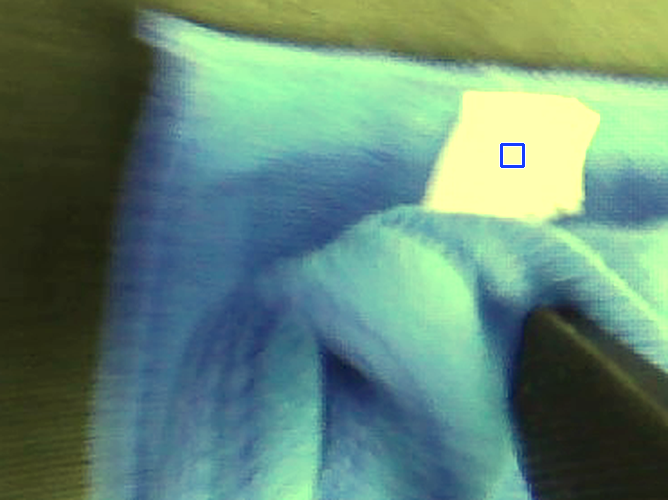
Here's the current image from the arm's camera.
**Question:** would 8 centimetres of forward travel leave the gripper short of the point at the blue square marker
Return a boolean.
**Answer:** False

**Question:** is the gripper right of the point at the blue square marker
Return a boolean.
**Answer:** False

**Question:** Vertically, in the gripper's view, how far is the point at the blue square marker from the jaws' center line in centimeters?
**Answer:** 1.6 centimetres up

